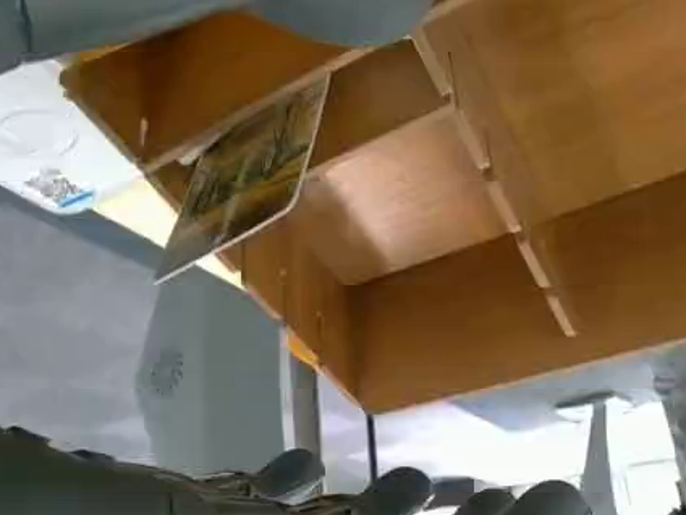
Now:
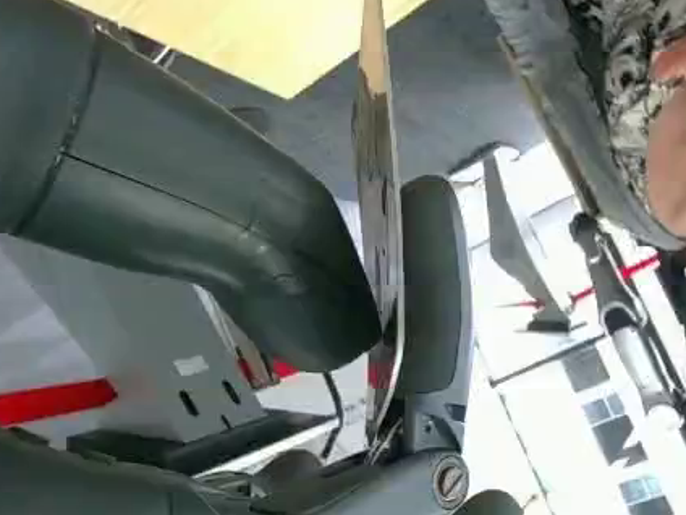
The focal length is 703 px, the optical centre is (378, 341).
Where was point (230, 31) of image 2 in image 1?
hidden
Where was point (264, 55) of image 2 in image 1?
hidden
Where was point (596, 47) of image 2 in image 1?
out of view
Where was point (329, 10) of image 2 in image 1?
hidden
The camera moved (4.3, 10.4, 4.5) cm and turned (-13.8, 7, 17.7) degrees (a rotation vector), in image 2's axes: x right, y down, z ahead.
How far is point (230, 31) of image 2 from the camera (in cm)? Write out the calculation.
Match in image 1: hidden, so can't triangulate
Depth by eye ≈ 53.5 cm
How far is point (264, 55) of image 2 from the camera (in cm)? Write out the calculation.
Match in image 1: hidden, so can't triangulate
Depth by eye ≈ 58.6 cm
